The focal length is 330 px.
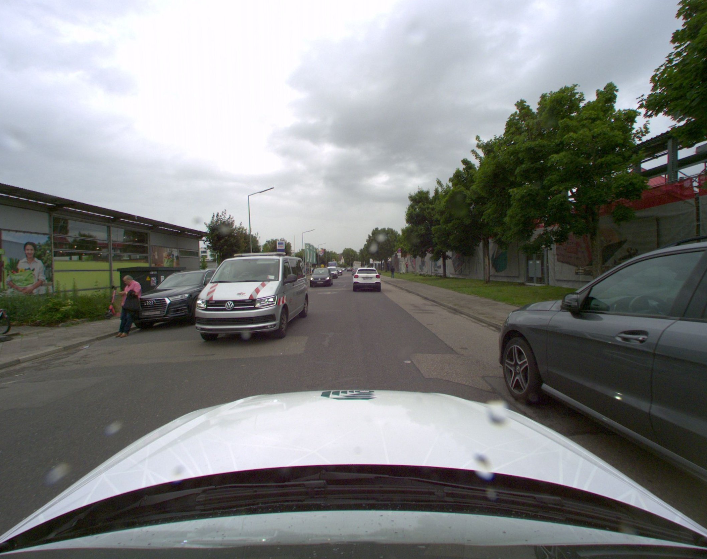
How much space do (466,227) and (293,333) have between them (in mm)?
18033

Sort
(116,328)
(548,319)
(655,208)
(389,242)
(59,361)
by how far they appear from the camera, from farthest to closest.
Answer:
(389,242)
(655,208)
(116,328)
(59,361)
(548,319)

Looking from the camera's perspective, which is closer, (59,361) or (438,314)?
(59,361)

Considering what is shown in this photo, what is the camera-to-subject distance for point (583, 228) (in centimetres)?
1254

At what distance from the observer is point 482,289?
17.5m

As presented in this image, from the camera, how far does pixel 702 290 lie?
6.57 ft

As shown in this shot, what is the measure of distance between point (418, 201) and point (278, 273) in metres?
25.8

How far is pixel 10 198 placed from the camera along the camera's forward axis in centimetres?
1281

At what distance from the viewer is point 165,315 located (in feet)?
29.7

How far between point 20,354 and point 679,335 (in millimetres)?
10351

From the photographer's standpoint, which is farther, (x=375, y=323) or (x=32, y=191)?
(x=32, y=191)

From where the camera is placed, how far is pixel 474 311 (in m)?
11.0

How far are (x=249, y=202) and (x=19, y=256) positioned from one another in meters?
17.3

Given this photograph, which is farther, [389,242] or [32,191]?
[389,242]

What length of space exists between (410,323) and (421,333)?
1378 millimetres

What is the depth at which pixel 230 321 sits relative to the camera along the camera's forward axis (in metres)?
6.93

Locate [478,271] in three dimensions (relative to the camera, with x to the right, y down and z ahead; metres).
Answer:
(10.98, -0.69, 28.90)

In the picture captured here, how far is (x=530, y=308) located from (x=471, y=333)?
4.26 metres

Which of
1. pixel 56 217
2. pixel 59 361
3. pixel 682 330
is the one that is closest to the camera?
pixel 682 330

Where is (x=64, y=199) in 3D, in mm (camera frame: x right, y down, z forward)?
(-12804, -3478, 13884)

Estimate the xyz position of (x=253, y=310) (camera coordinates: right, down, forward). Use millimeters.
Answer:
(-2141, 636, 6896)

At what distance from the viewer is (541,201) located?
40.2 ft

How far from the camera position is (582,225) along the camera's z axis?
454 inches
